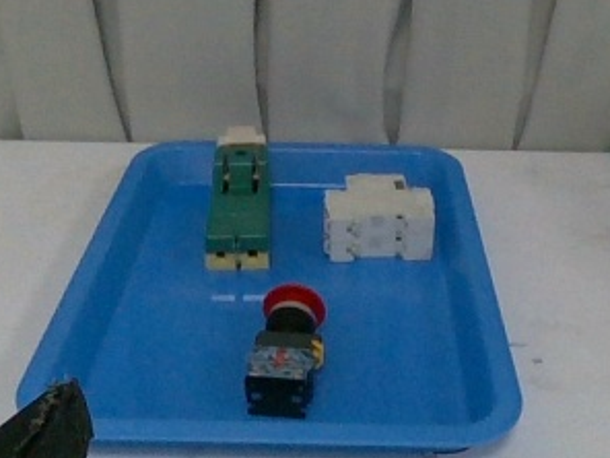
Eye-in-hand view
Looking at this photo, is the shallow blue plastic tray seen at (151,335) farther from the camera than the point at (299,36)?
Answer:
nope
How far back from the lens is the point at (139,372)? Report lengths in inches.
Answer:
The depth is 20 inches.
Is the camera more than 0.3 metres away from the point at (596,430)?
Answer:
yep
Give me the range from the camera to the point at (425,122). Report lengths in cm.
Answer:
About 72 centimetres from the camera.
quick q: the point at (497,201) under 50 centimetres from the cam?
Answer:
nope
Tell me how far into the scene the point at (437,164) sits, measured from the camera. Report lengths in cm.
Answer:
Maybe 66 centimetres.
